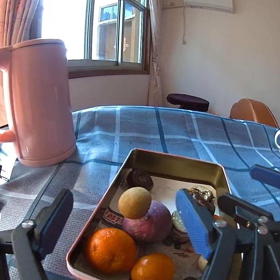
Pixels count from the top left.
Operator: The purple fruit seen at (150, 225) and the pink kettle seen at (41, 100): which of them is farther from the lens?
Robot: The pink kettle.
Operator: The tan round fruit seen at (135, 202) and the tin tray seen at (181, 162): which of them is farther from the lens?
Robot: The tin tray.
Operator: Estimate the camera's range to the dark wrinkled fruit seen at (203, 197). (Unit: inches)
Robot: 6.8 in.
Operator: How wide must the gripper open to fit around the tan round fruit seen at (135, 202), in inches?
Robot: 1.0 in.
